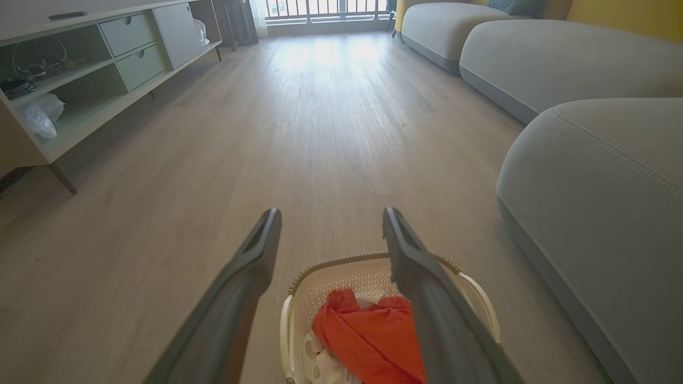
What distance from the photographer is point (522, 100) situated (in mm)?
1065

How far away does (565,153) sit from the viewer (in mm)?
457

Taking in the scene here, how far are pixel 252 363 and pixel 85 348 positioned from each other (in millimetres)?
359

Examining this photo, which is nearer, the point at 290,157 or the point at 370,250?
the point at 370,250

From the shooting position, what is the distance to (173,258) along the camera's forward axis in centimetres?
66.3

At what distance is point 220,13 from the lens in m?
2.41

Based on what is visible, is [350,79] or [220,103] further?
[350,79]

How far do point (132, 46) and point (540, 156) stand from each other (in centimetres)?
158.5

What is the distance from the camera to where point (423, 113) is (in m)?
1.27

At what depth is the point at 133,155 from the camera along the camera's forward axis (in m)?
1.07

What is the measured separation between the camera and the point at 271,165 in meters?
0.97

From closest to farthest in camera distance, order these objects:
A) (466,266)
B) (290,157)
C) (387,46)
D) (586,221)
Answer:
(586,221)
(466,266)
(290,157)
(387,46)

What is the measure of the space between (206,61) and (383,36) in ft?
5.80

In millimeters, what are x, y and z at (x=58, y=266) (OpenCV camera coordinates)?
(-743, 220, 651)

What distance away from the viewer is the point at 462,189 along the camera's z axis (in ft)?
2.73

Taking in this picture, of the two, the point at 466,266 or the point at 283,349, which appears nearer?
the point at 283,349

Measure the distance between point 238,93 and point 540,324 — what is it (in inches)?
66.88

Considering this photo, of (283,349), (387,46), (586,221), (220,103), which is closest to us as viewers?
(283,349)

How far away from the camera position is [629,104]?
45.4cm

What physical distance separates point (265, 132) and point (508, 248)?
3.304ft

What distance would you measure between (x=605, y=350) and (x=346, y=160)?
0.80 meters

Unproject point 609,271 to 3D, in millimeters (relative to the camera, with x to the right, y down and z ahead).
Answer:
(405, 132, 371)

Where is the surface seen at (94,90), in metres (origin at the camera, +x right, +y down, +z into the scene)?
(-1.060, -0.403, 1.084)
